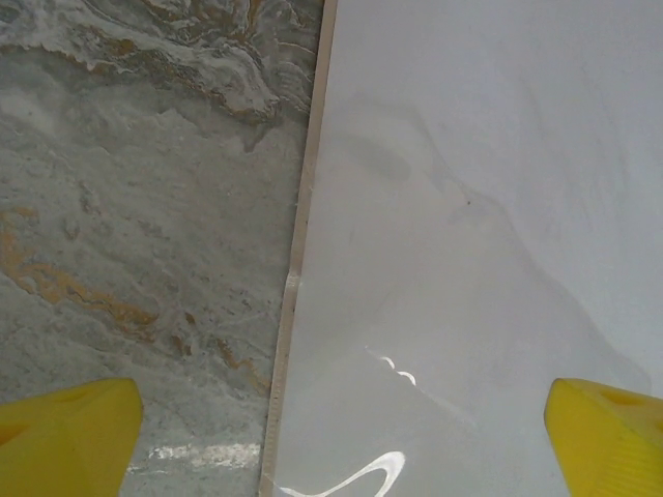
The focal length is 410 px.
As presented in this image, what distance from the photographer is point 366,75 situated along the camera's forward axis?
159 mm

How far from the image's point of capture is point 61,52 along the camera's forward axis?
0.421ft

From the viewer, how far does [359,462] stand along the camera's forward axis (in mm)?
157

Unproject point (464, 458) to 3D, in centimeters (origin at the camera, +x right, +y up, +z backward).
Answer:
(5.4, -8.9, -17.1)

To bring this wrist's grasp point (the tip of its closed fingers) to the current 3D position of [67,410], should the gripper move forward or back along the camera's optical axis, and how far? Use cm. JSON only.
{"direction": "back", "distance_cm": 1.9}

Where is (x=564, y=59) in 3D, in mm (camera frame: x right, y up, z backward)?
(106, 88, -187)

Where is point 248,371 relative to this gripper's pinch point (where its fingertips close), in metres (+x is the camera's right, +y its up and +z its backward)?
(-0.033, -0.009, -0.052)

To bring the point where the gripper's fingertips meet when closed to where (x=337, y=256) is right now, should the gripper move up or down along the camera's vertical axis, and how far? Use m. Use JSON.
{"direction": "up", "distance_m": 0.032}

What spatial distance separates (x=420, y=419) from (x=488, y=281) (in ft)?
0.212

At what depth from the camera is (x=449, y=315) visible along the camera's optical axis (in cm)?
16.9

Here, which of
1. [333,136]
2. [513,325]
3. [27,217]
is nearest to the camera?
[27,217]

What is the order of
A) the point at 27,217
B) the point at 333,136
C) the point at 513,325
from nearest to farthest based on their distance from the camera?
1. the point at 27,217
2. the point at 333,136
3. the point at 513,325

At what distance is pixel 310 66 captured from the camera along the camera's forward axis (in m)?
0.152

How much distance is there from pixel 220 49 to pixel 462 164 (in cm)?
10.4

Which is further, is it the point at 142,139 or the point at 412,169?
the point at 412,169

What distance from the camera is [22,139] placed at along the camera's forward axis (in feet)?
0.410

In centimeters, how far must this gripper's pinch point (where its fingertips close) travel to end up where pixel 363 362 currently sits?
6.6

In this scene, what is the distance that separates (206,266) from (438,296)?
0.302 feet

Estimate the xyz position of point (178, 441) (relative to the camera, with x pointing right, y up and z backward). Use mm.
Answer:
(-54, -66, -138)

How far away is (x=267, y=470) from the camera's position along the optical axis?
0.481 feet

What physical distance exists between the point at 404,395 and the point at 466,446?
38 millimetres

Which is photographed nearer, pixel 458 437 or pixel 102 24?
pixel 102 24

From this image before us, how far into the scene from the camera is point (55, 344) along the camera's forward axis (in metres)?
0.127

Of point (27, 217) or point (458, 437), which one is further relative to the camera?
point (458, 437)

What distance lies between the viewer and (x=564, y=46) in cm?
18.7

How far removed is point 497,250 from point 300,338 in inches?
3.65

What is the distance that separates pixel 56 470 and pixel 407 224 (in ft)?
0.429
